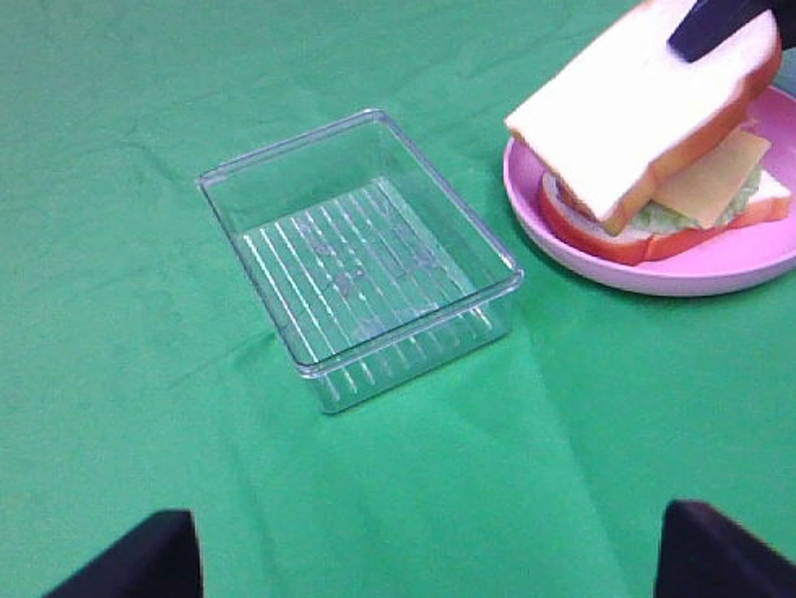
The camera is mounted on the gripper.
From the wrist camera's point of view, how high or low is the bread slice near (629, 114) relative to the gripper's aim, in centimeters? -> 4cm up
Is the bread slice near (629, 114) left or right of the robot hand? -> Right
